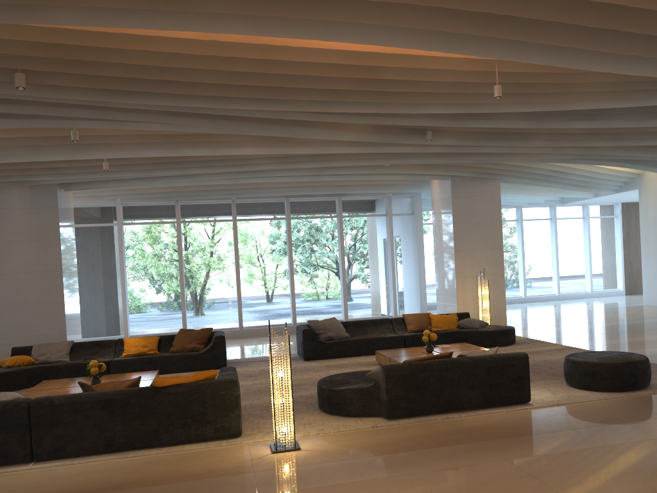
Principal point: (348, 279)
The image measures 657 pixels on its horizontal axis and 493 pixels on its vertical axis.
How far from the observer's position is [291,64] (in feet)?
20.2

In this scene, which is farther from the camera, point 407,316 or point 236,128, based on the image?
point 407,316

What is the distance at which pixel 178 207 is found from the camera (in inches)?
555

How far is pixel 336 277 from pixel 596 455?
36.1 feet

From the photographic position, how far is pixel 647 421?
544 centimetres

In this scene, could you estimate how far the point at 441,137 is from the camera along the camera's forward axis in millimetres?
8962

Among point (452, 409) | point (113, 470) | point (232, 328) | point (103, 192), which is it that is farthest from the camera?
point (232, 328)

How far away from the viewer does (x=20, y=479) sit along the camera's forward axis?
4778 millimetres

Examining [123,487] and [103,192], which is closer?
[123,487]

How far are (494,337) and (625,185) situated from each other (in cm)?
1000

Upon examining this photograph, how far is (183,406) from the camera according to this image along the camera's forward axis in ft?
17.8

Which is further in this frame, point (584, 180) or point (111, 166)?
point (584, 180)

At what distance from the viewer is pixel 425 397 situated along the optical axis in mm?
5961

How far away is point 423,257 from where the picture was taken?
51.1ft

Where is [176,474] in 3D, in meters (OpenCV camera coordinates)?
(-1.41, 1.61, 4.69)

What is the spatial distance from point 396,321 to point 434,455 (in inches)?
251

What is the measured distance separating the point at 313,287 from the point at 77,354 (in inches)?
259

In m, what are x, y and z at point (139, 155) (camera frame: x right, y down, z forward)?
(-3.22, -1.92, 8.77)

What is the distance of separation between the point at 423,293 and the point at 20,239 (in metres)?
9.64

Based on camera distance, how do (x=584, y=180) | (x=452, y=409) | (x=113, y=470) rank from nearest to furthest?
(x=113, y=470) → (x=452, y=409) → (x=584, y=180)

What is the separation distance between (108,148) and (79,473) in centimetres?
536

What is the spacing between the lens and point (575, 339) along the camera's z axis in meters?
11.0

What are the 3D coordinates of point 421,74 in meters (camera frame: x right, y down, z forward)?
(0.85, -2.38, 6.61)
